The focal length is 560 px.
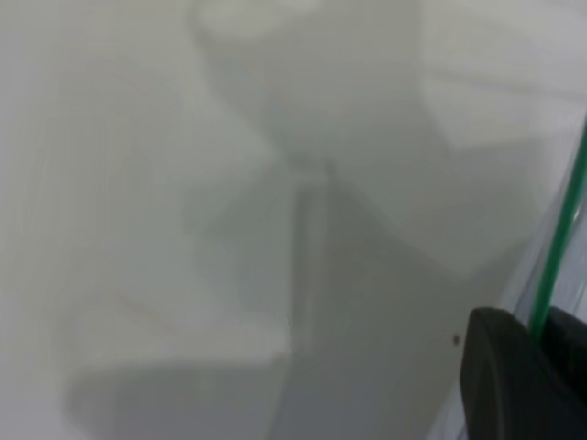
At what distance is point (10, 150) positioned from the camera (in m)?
0.24

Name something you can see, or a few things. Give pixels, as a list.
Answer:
- green strip (559, 258)

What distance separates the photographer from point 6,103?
24.6cm

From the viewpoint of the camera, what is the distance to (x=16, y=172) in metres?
0.24

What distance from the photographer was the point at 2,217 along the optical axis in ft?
0.77

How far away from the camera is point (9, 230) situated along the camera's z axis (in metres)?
0.23

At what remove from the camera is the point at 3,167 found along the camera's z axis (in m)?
0.24

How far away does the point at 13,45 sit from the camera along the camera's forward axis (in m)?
0.25
